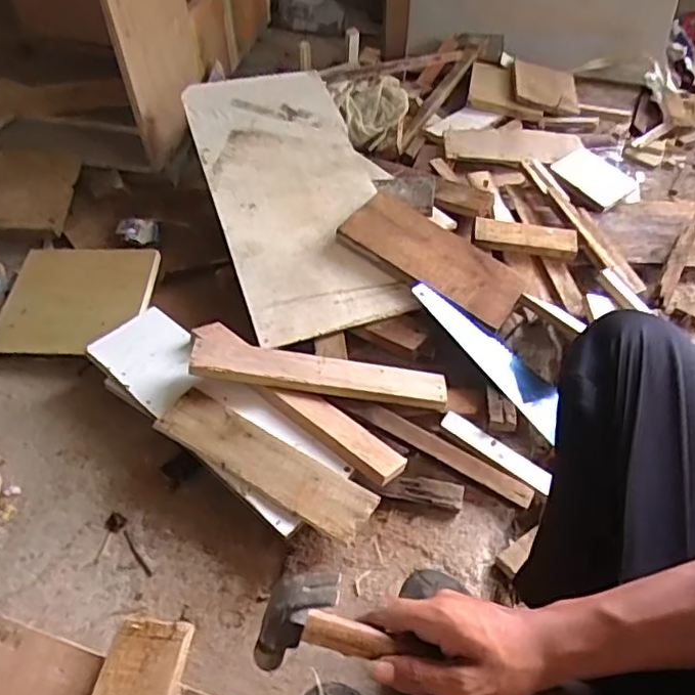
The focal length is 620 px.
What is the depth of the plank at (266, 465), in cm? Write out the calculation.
Opposite edges: (169, 407), (365, 523)
Actual size ~ 27.6 cm
Size in pixels = sqrt((365 - 169)**2 + (523 - 407)**2) = 228 px
Depth = focal length * actual size / size in pixels = 620 * 27.6 / 228 = 75.1 cm
